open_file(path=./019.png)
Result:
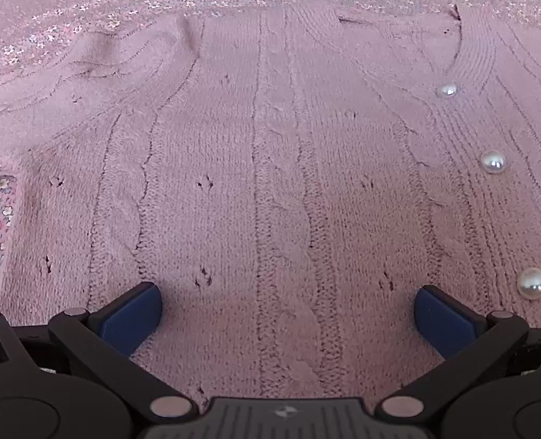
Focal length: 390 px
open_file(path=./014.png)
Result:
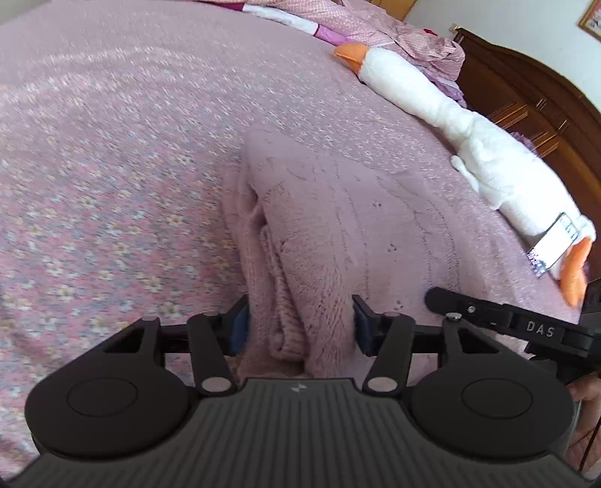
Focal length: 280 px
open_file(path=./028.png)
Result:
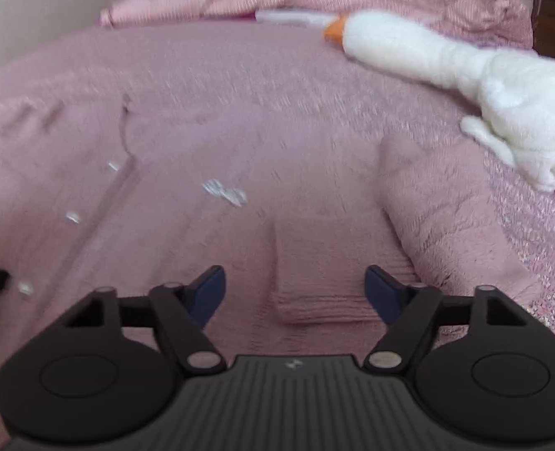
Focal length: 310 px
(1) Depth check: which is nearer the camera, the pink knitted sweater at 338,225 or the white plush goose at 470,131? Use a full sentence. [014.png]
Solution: When the pink knitted sweater at 338,225 and the white plush goose at 470,131 are compared by distance to the camera, the closer is the pink knitted sweater.
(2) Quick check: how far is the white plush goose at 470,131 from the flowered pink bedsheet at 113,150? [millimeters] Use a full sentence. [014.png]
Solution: distance from the white plush goose at 470,131 to the flowered pink bedsheet at 113,150 is roughly 664 mm
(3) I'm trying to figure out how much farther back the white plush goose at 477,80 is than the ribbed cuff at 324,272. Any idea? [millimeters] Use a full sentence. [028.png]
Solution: Measured from the camera, the white plush goose at 477,80 sits behind the ribbed cuff at 324,272 by 170 mm.
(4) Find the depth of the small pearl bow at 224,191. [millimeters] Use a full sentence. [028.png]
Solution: The depth at the small pearl bow at 224,191 is 231 mm.
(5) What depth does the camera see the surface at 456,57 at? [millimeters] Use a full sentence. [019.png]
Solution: The distance from the camera to the surface at 456,57 comes out to 249 mm.
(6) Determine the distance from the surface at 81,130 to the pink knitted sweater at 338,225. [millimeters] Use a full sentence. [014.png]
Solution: The actual distance between the surface at 81,130 and the pink knitted sweater at 338,225 is close to 242 mm.
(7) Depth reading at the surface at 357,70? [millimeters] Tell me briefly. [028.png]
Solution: The surface at 357,70 is at a depth of 484 mm.
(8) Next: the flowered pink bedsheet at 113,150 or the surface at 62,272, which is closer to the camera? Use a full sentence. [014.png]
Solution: Between the flowered pink bedsheet at 113,150 and the surface at 62,272, the lens is nearest to the surface at 62,272.
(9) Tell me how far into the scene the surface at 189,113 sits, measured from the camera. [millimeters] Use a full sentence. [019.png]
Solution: The surface at 189,113 appears at a camera distance of 213 mm.
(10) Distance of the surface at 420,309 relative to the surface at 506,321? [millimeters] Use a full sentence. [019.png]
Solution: Measured point to point, the surface at 506,321 and the surface at 420,309 are 45 mm apart.
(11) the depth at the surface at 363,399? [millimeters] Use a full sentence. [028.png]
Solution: The camera sees the surface at 363,399 at a depth of 47 mm.
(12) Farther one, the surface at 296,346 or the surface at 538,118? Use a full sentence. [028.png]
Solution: Between the surface at 296,346 and the surface at 538,118, the object deeper in the scene is the surface at 538,118.
